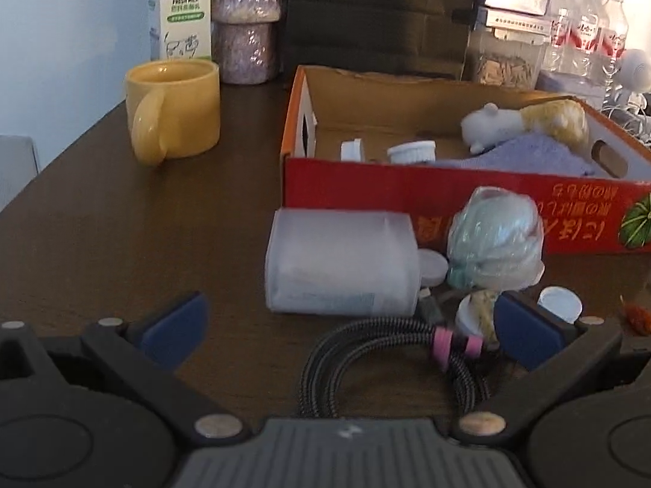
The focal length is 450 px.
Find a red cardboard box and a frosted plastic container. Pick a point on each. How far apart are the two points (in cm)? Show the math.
Red cardboard box: at (627, 209), depth ≈ 30.1 cm
Frosted plastic container: at (329, 261), depth ≈ 23.4 cm
Difference in the image plane ≈ 22.6 cm
Depth difference = 30.1 − 23.4 = 6.7 cm
Distance = √(difference in the image plane² + depth difference²) = √(22.6² + 6.7²) = 23.6 cm
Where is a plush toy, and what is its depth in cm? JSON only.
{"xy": [490, 126], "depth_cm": 44.3}
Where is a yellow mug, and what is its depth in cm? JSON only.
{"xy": [172, 96], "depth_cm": 37.5}
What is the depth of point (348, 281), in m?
0.232
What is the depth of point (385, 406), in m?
0.199
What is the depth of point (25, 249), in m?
0.264
